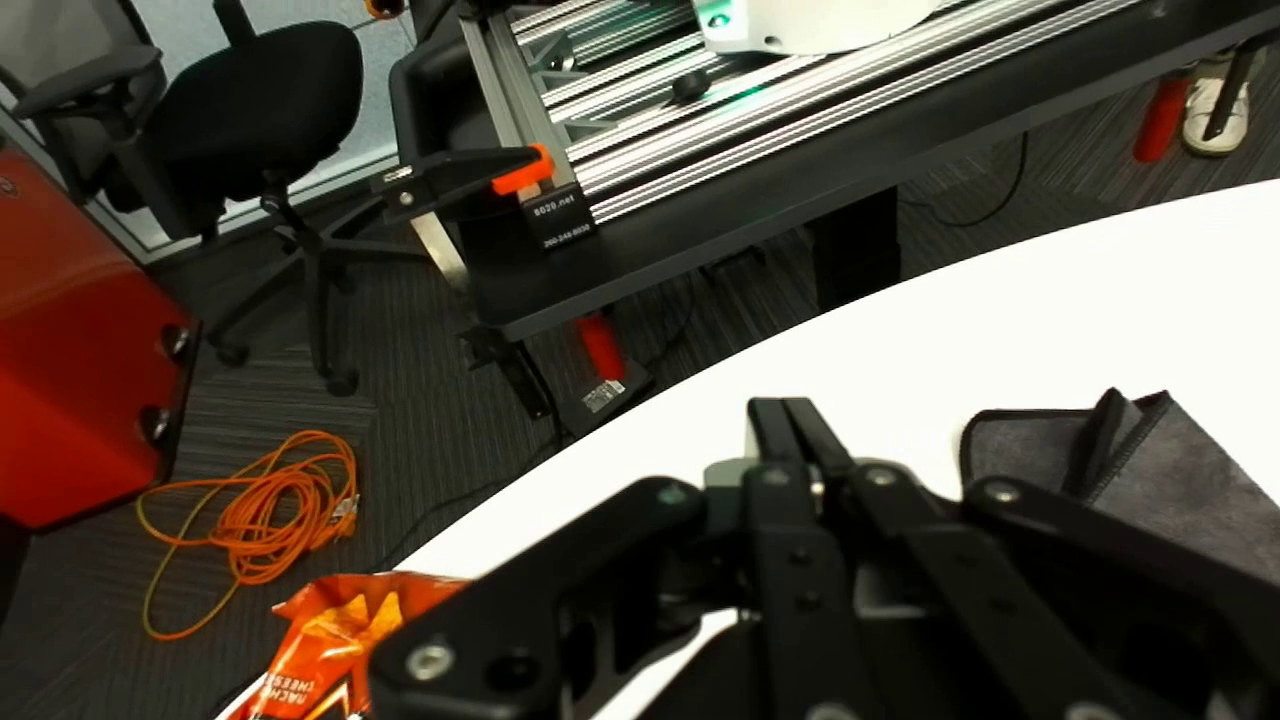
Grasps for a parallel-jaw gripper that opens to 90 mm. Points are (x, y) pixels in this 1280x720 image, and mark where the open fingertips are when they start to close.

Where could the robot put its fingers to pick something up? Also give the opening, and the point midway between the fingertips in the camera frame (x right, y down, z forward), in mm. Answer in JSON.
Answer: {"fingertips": [[646, 117], [736, 71]], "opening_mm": 66, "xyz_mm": [29, -169, 460]}

